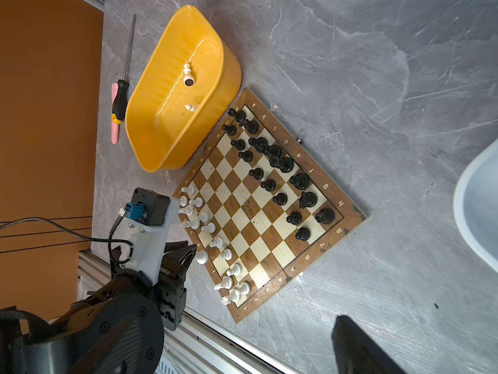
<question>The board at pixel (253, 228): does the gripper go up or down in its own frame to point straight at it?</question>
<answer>down</answer>
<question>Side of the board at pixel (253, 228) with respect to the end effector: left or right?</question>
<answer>right</answer>
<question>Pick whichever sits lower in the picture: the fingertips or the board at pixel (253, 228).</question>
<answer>the fingertips</answer>
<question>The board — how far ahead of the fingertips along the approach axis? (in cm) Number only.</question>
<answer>22.5</answer>
